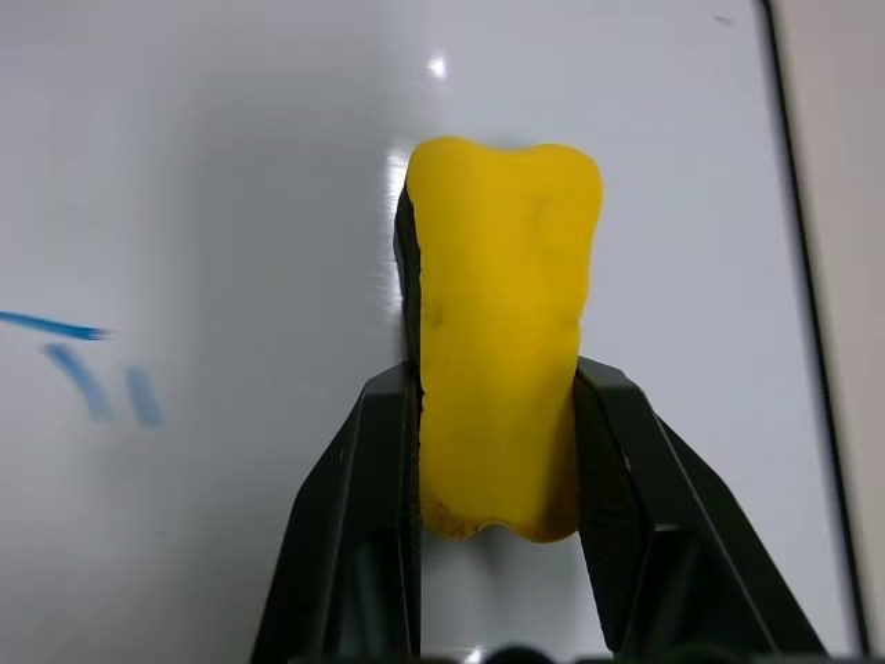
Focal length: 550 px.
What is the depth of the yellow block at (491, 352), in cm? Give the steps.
Actual size ≈ 6.2 cm
Edges: (479, 529), (506, 151)
Apparent size = √((506 − 479)² + (529 − 151)²) = 379 px
Depth = focal length × actual size / apparent size = 550 × 6.2 / 379 = 9.0 cm
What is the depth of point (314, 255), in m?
0.112
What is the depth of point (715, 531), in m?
0.063
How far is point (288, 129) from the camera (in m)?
0.114
